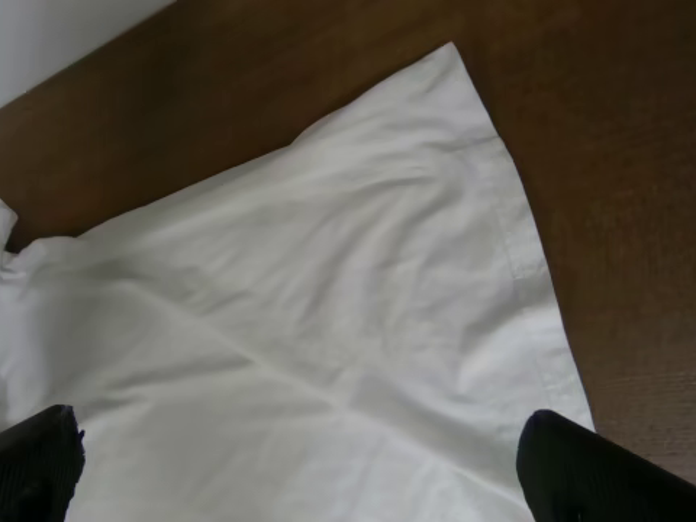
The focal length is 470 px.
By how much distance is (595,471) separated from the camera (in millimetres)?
77

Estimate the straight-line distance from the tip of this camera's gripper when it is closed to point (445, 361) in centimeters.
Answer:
22.3

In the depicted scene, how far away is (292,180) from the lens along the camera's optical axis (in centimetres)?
33.7

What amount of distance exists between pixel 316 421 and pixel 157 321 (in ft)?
0.503

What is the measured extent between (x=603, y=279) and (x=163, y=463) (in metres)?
0.343

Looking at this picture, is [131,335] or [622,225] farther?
[131,335]

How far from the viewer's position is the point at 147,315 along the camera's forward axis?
1.229 ft

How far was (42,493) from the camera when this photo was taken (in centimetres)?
7.7

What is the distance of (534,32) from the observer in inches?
11.55

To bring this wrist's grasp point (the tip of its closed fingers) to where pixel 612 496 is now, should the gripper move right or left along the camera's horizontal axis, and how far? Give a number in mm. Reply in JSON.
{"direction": "right", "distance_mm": 49}

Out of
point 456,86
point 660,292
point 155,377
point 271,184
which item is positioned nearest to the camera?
point 660,292

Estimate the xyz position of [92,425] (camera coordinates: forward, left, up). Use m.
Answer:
(0.390, 0.224, -0.144)

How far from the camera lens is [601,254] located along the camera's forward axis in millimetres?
281

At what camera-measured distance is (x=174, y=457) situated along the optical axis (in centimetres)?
36.4

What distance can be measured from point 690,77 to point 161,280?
0.368m

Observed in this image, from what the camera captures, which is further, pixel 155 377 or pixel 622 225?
pixel 155 377

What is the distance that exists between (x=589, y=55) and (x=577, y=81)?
1.6 centimetres

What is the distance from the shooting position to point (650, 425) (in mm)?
272

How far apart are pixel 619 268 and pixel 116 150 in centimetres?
38.4

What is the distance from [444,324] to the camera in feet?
1.000

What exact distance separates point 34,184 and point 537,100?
17.11 inches

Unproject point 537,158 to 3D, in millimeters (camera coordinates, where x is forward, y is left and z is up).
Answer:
(292, -112, 61)

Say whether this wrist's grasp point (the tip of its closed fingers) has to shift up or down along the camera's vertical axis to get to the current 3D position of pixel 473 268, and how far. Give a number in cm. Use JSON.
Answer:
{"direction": "up", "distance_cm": 3.0}

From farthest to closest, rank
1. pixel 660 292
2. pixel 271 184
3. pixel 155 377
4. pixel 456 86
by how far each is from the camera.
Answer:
1. pixel 155 377
2. pixel 271 184
3. pixel 456 86
4. pixel 660 292

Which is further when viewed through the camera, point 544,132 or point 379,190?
point 379,190

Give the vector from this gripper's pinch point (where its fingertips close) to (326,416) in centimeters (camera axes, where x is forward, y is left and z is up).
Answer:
(23.3, 0.5, -7.4)

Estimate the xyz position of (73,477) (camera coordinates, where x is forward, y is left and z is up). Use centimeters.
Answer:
(8.8, 5.5, -4.3)
